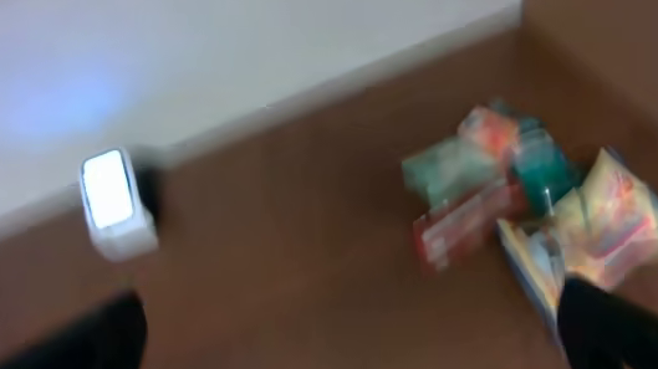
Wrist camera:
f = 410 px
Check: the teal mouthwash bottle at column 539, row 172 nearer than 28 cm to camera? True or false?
False.

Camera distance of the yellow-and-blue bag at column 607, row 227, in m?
0.476 m.

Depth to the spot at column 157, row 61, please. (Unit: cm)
58.4 cm.

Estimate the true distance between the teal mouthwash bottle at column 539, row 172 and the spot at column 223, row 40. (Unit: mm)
491 mm.

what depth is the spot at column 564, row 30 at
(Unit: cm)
66.0 cm.

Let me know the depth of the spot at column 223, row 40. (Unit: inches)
23.2 in.

